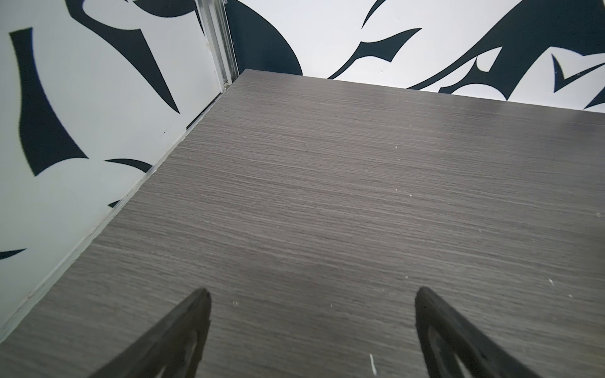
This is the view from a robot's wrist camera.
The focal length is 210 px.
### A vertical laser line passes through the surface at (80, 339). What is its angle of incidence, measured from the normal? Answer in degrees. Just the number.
0

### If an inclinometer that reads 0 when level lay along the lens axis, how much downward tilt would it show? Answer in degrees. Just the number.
49

